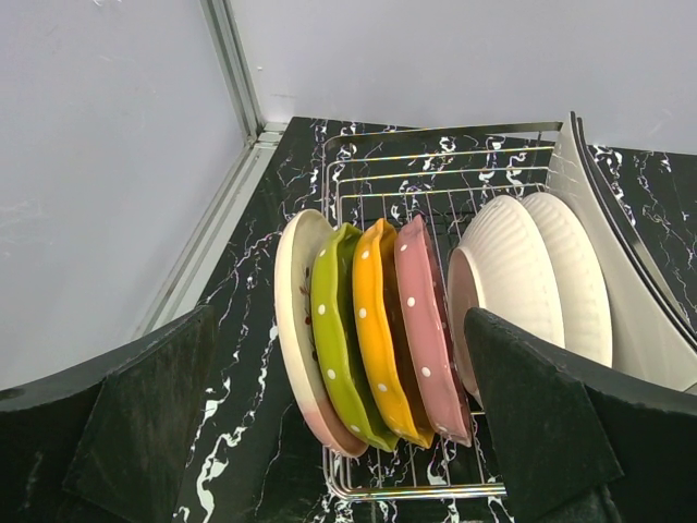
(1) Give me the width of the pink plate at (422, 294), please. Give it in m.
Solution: 0.028 m
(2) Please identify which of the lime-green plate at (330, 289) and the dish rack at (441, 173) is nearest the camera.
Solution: The closer one is the lime-green plate.
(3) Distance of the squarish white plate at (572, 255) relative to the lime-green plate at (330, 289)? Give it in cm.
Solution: The distance is about 16.2 cm.
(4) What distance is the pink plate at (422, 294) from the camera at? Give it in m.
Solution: Depth: 0.287 m.
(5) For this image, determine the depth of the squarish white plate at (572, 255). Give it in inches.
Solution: I'd say 10.9 in.
